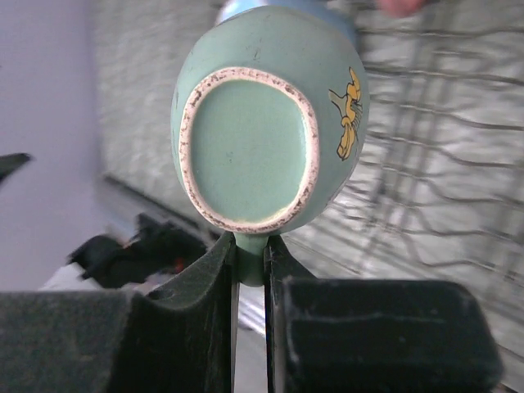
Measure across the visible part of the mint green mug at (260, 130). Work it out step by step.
Real size ≈ 6.7 cm
Opposite edges: (183, 65), (336, 194)
Size in the image = √((336 - 183)² + (194 - 65)²) = 200 px
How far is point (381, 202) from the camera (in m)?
0.318
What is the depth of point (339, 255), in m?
0.362
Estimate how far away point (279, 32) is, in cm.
9.7
